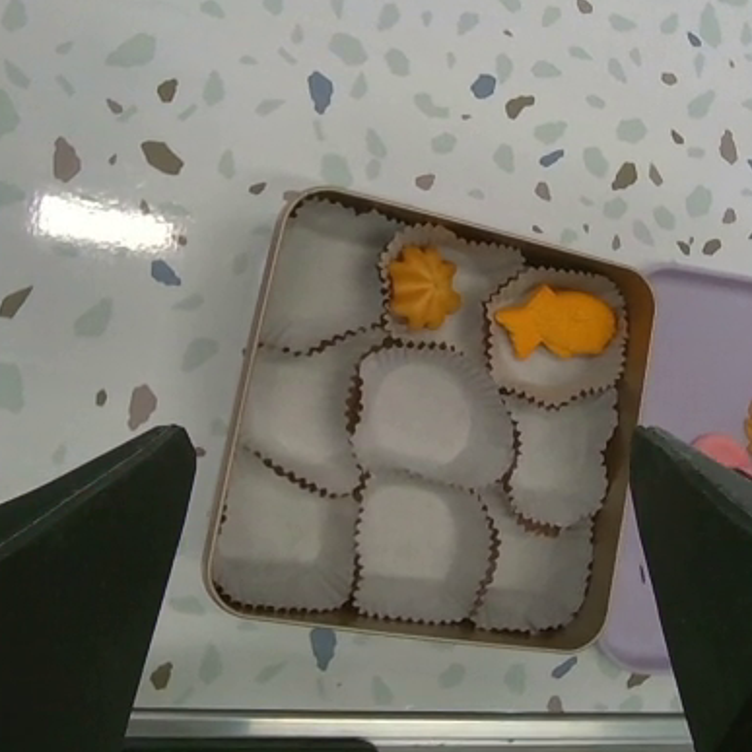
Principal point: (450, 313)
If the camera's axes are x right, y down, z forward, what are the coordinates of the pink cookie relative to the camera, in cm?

(16.3, 7.7, 43.3)

